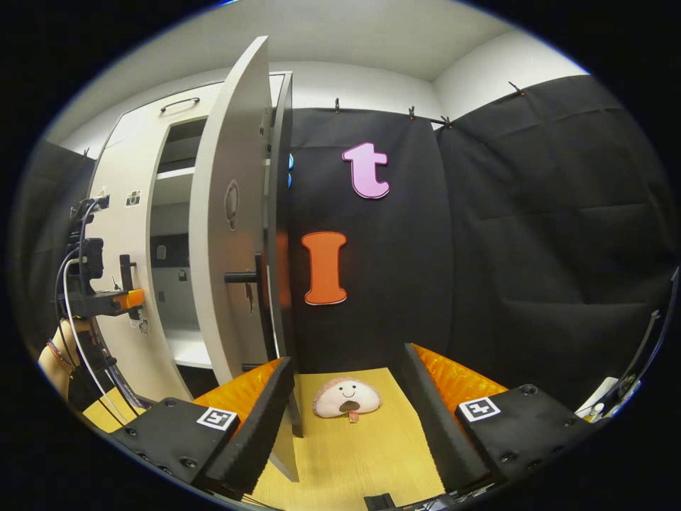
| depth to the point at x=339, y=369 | 447 mm |
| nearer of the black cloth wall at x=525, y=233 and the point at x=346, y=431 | the point at x=346, y=431 |
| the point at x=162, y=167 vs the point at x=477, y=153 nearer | the point at x=162, y=167 |
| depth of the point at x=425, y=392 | 79 mm |
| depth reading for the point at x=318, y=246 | 444 mm |
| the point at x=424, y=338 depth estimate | 480 mm |
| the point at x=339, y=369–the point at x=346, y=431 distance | 198 mm |
